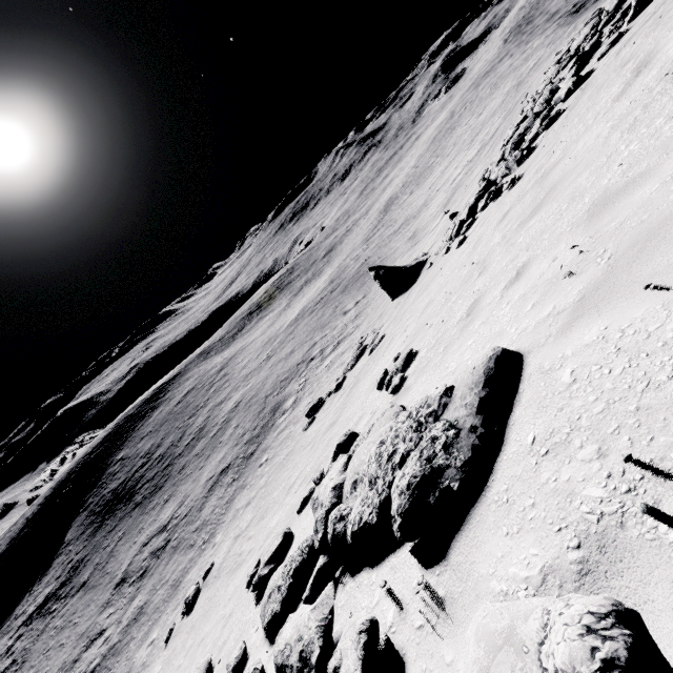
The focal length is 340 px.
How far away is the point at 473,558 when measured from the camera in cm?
227

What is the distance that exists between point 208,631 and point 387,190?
60843mm

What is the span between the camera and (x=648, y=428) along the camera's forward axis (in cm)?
177

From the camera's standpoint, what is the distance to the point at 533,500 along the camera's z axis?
83.0 inches

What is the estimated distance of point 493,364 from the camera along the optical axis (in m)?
3.38

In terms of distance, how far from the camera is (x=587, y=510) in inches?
69.3

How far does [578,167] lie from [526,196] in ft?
6.58

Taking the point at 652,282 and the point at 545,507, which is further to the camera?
the point at 652,282

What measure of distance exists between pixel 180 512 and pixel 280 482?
15.4 meters

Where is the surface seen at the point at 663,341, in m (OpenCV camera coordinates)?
(1.98, 0.03, 2.04)

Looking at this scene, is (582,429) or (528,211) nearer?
(582,429)

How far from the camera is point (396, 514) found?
2.97 m

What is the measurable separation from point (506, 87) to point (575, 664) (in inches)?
1789

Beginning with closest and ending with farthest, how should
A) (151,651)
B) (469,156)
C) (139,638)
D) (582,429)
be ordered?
(582,429) → (151,651) → (139,638) → (469,156)

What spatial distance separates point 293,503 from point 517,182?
11.2 metres

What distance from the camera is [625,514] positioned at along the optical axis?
1591mm

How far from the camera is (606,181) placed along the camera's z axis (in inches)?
171

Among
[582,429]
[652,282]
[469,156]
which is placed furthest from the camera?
[469,156]

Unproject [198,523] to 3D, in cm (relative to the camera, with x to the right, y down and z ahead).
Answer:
(-850, 1148, 2069)

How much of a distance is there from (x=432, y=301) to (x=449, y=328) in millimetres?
3543

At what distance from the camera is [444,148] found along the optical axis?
136ft

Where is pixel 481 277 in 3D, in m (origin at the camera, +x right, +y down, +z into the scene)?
(2.91, -1.20, 6.78)

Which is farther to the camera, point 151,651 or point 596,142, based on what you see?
point 151,651
